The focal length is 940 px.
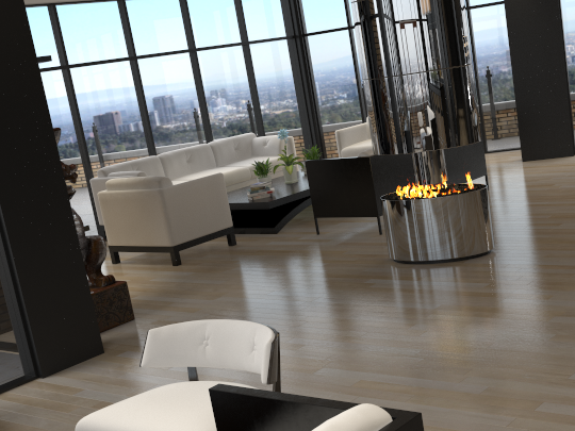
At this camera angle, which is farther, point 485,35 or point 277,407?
point 485,35

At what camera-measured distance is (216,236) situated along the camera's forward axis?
9410 millimetres

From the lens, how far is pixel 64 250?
6.26m

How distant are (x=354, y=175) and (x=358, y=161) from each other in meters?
0.15

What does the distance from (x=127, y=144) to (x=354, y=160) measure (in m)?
3.87

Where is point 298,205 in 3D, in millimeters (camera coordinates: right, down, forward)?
(124, -99, 10061)

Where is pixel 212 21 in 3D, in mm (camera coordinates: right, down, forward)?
(-982, -2564, 12795)

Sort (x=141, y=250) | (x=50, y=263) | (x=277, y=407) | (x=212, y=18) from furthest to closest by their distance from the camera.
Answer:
(x=212, y=18) → (x=141, y=250) → (x=50, y=263) → (x=277, y=407)

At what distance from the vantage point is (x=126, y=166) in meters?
11.3

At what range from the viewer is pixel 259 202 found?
9815 mm

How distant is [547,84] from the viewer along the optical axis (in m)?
11.6

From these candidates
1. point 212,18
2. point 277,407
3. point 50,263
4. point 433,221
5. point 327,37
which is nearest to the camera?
point 277,407

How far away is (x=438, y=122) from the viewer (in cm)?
710

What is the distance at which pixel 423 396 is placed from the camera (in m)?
4.64

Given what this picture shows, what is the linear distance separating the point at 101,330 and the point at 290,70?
7604 millimetres

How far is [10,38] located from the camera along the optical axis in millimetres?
6025

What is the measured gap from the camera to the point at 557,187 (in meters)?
9.72

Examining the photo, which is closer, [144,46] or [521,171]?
[521,171]

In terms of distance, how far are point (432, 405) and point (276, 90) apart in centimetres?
960

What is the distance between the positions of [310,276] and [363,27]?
202 cm

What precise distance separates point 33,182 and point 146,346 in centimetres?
228

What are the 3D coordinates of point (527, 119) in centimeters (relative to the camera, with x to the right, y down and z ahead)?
(305, -122, 1182)

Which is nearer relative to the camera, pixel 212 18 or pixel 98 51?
pixel 98 51
